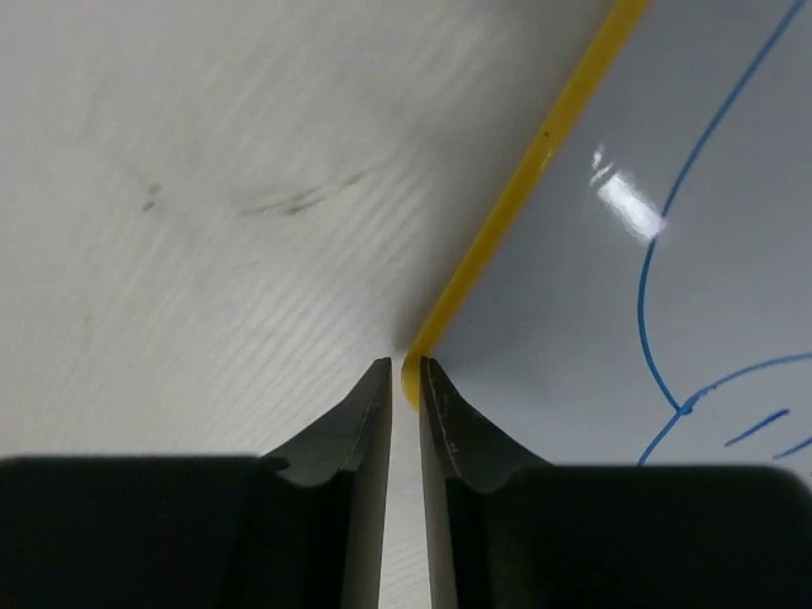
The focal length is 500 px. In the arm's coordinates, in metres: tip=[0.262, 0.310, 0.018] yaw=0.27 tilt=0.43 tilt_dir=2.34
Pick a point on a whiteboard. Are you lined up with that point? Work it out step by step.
Whiteboard: at (632, 329)
Where the gripper would land: (406, 361)
Error right in the picture: about 0.062 m
Error up in the picture: about 0.018 m
Picture right, in the arm's axes = (cos(yaw), sin(yaw)) = (cos(0.27), sin(0.27)) = (0.964, 0.267)
Picture up, in the arm's axes = (-sin(yaw), cos(yaw)) = (-0.267, 0.964)
Move = error right * picture right + error up * picture up = 0.062 * (0.964, 0.267) + 0.018 * (-0.267, 0.964) = (0.055, 0.034) m
Target = tip + move = (0.262, 0.310) + (0.055, 0.034) = (0.317, 0.344) m
Length of the move = sqrt(0.055^2 + 0.034^2) = 0.065 m
Lined up (within 0.02 m)? 0.065 >= 0.02, so no
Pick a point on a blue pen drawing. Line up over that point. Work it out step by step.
Blue pen drawing: at (683, 409)
Where the gripper would land: (406, 361)
Error right in the picture: about 0.082 m
Error up in the picture: about -0.007 m
Picture right, in the arm's axes = (cos(yaw), sin(yaw)) = (cos(0.27), sin(0.27)) = (0.964, 0.267)
Picture up, in the arm's axes = (-sin(yaw), cos(yaw)) = (-0.267, 0.964)
Move = error right * picture right + error up * picture up = 0.082 * (0.964, 0.267) + (-0.007) * (-0.267, 0.964) = (0.081, 0.015) m
Target = tip + move = (0.262, 0.310) + (0.081, 0.015) = (0.343, 0.325) m
Length of the move = sqrt(0.081^2 + 0.015^2) = 0.082 m
Lined up before moving (within 0.02 m)? 0.082 >= 0.02, so no
